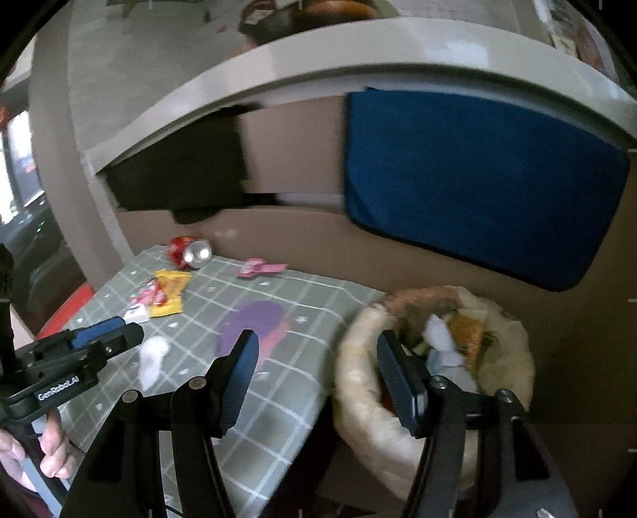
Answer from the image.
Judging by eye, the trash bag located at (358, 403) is 202 millimetres from the camera.
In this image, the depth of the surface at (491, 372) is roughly 203 millimetres.
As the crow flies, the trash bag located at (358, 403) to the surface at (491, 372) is 152 millimetres.
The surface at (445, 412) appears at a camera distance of 56 millimetres.
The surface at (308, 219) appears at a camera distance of 356 millimetres.
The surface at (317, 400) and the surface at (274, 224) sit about 270 millimetres from each other.
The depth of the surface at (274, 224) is 390 millimetres.
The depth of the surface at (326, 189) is 311 millimetres.
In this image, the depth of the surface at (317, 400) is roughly 252 millimetres.
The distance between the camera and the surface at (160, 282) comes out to 399 millimetres.
